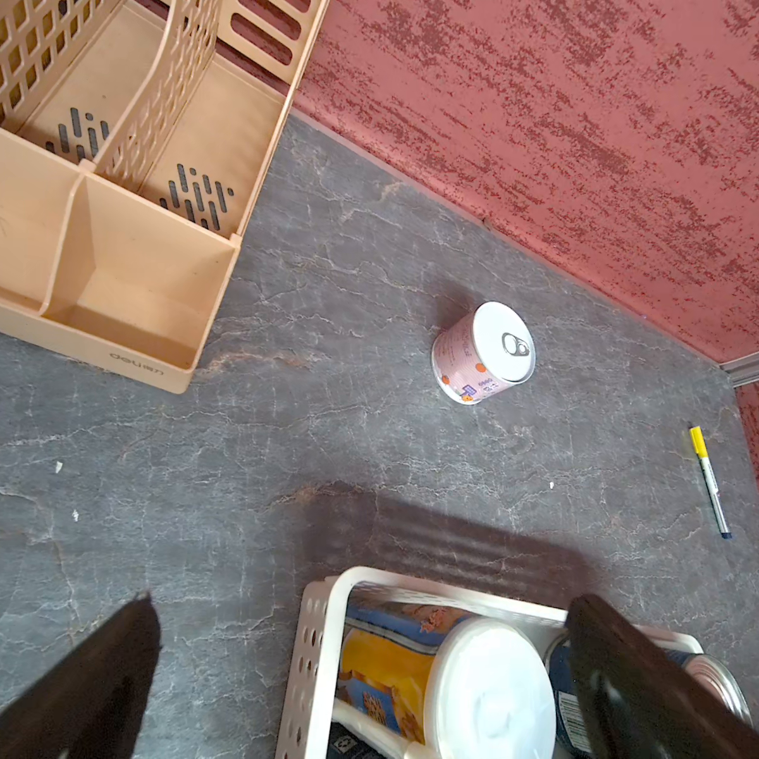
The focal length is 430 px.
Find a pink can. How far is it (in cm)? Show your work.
Position in the image: (482, 357)
Edges: (434, 373), (528, 331)
Span in pixels = sqrt((528 - 434)**2 + (373 - 331)**2) = 103 px
Actual span ~ 9.6 cm
Distance from the camera = focal length * actual span / span in pixels = 430 * 9.6 / 103 = 40.1 cm
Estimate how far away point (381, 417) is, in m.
0.373
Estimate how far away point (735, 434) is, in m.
0.676
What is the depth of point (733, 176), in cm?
47.3
